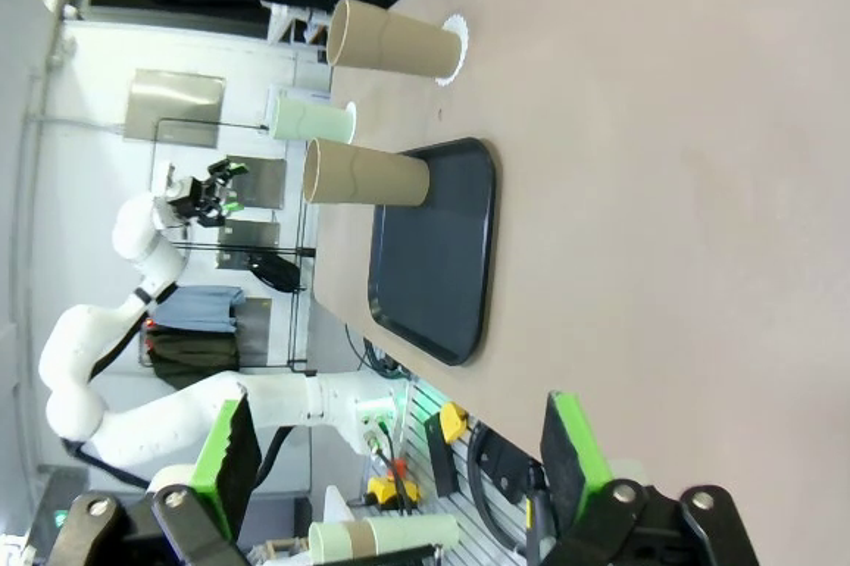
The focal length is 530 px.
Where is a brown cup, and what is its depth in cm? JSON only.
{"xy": [341, 172], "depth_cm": 64.8}
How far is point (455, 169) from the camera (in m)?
0.645
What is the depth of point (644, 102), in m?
0.370
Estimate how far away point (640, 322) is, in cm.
36.9
